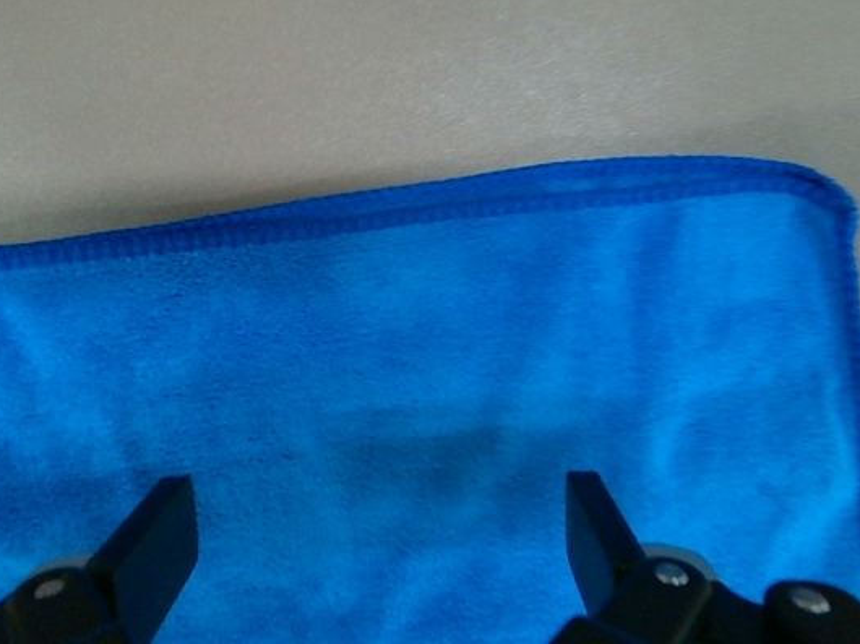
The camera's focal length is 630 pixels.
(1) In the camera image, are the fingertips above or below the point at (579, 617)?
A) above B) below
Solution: A
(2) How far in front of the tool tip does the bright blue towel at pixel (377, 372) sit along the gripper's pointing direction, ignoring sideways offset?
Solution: 0.010 m.
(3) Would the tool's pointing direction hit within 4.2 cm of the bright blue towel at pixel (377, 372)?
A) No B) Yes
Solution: B
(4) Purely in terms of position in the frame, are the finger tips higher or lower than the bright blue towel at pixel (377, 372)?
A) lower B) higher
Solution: A
